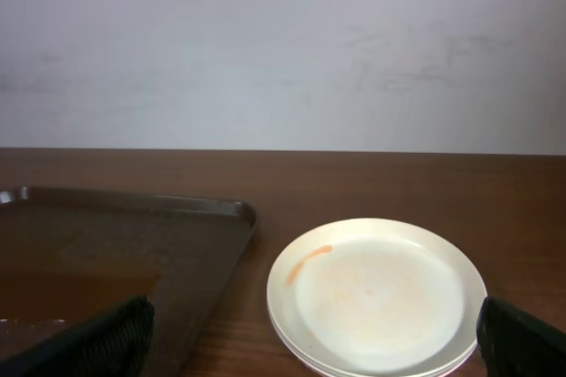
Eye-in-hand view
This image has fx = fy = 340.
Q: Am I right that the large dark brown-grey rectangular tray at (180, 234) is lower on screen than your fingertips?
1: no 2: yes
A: 1
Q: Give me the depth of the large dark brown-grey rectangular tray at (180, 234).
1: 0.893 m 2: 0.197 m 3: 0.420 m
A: 3
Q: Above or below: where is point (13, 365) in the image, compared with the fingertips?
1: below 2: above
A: 1
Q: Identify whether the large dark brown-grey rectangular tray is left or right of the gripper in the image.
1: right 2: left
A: 2
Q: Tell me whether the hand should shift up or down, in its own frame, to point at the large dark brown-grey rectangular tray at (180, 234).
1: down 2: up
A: 1
